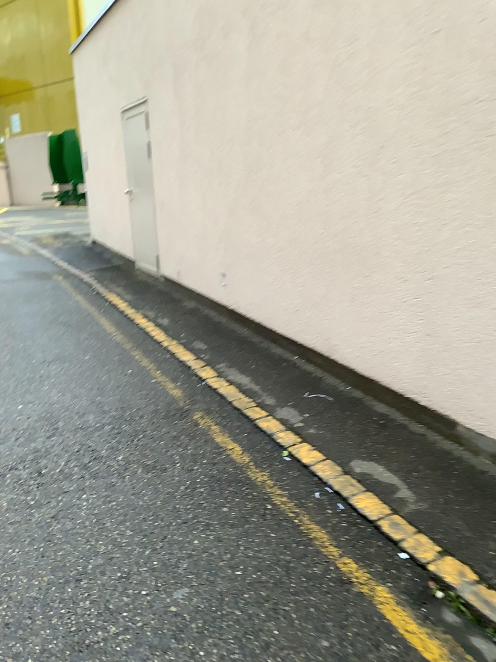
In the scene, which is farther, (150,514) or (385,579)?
(150,514)

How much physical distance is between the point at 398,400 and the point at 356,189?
1261mm

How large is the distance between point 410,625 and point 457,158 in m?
1.96

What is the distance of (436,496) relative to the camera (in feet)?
7.80

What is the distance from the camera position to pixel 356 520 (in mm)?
2287

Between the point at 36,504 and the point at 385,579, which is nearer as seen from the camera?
the point at 385,579

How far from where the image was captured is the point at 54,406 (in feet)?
11.1

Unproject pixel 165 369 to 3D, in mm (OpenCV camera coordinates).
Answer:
(-600, 339, 4035)

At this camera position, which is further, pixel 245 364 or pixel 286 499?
pixel 245 364

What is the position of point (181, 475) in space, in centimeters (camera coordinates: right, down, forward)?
(-32, 73, 264)

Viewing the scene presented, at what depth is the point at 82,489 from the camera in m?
2.50

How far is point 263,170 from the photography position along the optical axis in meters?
4.18

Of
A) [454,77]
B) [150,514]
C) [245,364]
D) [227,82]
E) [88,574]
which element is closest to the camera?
[88,574]

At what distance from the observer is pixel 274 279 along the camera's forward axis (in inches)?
167

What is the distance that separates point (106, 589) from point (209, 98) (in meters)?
4.19

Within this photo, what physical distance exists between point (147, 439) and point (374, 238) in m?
1.70

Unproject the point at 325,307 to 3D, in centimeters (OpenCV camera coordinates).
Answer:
(53, -11, 369)

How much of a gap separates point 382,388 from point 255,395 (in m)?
0.79

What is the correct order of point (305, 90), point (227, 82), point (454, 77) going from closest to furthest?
1. point (454, 77)
2. point (305, 90)
3. point (227, 82)

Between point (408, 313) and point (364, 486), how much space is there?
99cm

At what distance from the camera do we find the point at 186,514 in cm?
234

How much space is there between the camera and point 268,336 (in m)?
4.54

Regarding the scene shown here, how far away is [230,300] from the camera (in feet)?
16.3
